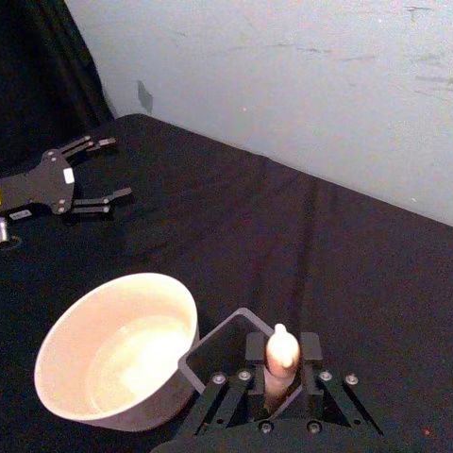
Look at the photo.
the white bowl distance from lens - 33.8 cm
